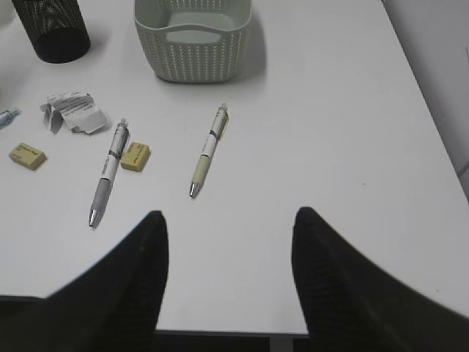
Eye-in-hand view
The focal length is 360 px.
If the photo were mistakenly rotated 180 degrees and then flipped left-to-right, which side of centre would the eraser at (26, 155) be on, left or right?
left
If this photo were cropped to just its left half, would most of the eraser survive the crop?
yes
